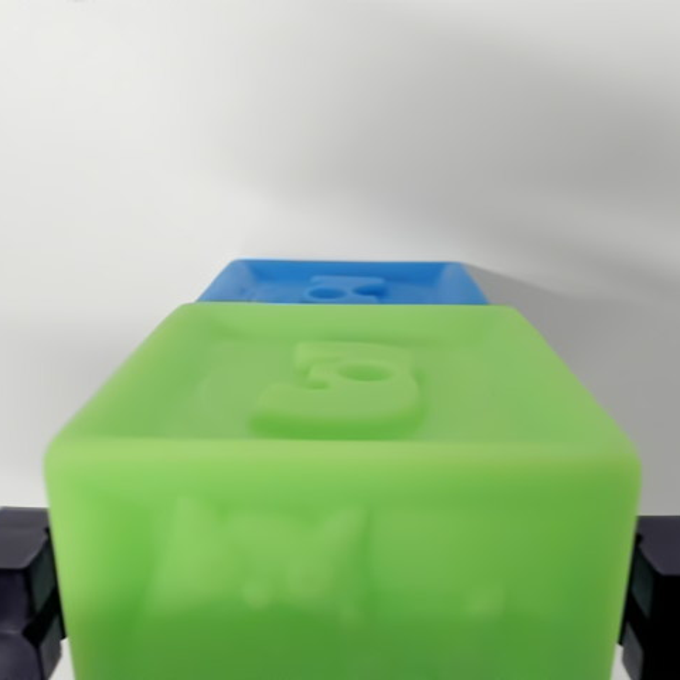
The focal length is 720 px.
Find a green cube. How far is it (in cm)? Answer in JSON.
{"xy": [305, 492], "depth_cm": 6.7}
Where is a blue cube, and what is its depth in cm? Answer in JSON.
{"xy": [298, 282], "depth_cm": 14.9}
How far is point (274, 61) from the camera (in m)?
0.151
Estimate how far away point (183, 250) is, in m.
0.162
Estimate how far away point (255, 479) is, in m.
0.066
